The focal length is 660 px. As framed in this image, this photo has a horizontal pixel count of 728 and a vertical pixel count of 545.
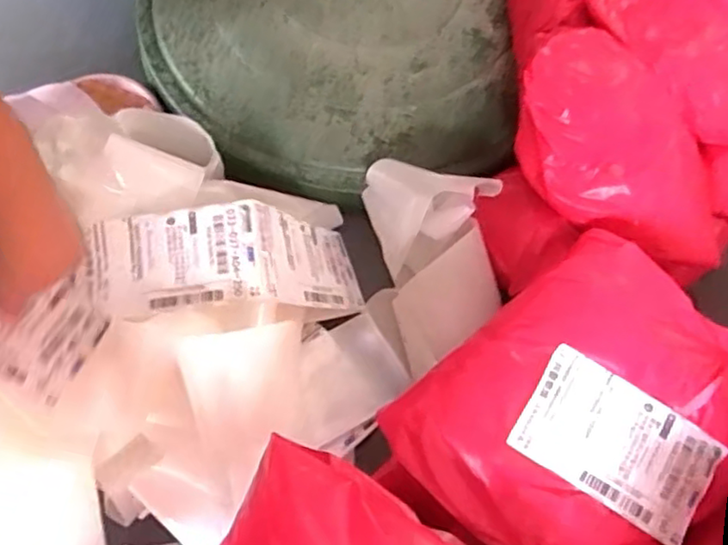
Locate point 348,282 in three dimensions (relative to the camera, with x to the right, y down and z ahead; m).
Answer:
(-0.014, 0.008, 0.565)

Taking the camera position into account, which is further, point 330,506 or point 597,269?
point 597,269

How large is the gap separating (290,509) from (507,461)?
0.144 meters

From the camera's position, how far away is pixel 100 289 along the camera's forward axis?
1.543ft

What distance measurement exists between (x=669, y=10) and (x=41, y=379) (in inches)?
21.85

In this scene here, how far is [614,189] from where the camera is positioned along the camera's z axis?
19.89 inches

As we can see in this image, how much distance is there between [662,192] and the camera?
51.6 cm

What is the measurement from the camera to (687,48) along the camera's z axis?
20.65 inches

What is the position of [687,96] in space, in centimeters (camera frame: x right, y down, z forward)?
(25.1, -13.7, 52.2)

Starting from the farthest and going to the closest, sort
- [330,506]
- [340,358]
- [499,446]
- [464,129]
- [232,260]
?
[464,129] > [340,358] > [232,260] > [499,446] > [330,506]

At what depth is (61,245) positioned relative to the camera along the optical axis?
0.386m

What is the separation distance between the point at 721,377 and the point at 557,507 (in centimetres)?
14.0

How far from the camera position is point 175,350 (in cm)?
43.5

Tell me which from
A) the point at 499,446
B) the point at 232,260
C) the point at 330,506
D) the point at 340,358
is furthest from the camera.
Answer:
the point at 340,358

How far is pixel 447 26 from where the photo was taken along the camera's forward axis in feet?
2.003

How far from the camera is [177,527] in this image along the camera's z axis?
0.437 m

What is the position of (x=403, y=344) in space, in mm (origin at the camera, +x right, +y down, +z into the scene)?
(32, 59, 547)

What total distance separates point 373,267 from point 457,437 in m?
0.200

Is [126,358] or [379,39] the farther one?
[379,39]

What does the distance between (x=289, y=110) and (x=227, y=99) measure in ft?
0.192

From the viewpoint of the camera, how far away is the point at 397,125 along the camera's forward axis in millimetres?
584

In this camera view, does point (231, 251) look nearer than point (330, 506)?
No

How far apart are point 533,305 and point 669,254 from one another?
137 millimetres
